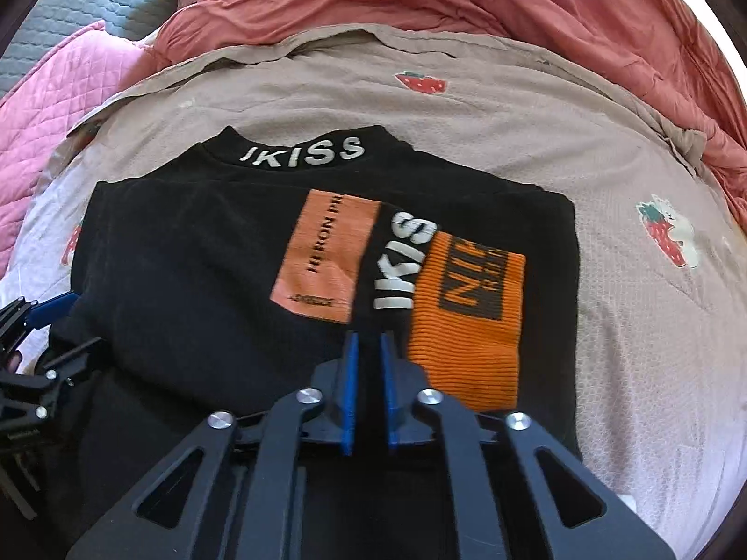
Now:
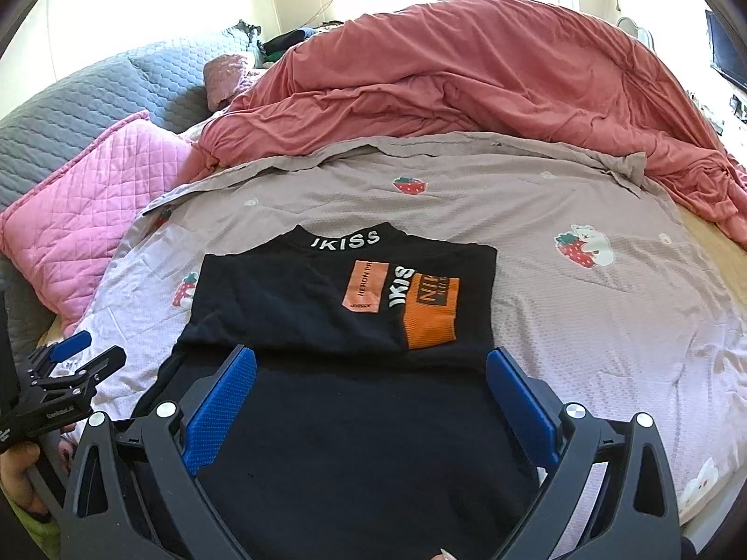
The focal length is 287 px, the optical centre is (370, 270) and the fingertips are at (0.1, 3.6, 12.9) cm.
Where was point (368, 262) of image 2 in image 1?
[335, 194]
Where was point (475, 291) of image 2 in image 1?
[551, 289]
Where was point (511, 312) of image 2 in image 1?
[597, 331]
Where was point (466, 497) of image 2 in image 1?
out of view
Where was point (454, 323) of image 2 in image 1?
[517, 370]
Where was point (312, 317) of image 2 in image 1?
[207, 320]
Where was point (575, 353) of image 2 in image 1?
[665, 417]
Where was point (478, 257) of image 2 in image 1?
[551, 215]
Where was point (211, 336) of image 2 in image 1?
[75, 336]
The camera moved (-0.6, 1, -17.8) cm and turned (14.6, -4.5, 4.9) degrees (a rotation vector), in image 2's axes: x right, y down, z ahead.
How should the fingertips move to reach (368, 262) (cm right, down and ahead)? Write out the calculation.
Match in image 1: (335, 194)
Lens distortion: small
Without the rotation = (335, 194) rotated by (-14.6, 4.5, -4.9) degrees = (356, 271)
Disparity in x = 356 − 368 = -12 px
Pixels from centre = 356 − 370 = -14 px
Depth = (focal length × move right − pixels from centre × move ahead) / disparity = (287 × (-0.6) − (-14) × (-17.8)) / (-12) = (-172.2 − 249.2) / (-12) = -421.4 / (-12) = 35.1 cm
Right of the camera = (x − centre x) × depth / focal length = (368 − 370) × 35.1 / 287 = -0.2 cm
Down from the camera = (y − centre y) × depth / focal length = (262 − 270) × 35.1 / 287 = -1.0 cm
Offset = (right, down, depth) − fingertips = (-0.2, -1.0, 35.1) − (0.1, 3.6, 12.9) = (-0.3, -4.6, 22.2) cm
If I closed now, would that point be between the fingertips? no
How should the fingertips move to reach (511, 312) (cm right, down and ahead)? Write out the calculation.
Match in image 1: (597, 331)
Lens distortion: too large to triangulate
Estimated depth ≈ 28.3 cm
Right of the camera ≈ 15.3 cm
Down from the camera ≈ 4.5 cm
Offset = (right, down, depth) − fingertips = (15.3, 4.5, 28.3) − (0.1, 3.6, 12.9) = (15.2, 0.9, 15.4) cm
If I closed now, would that point be between the fingertips? no
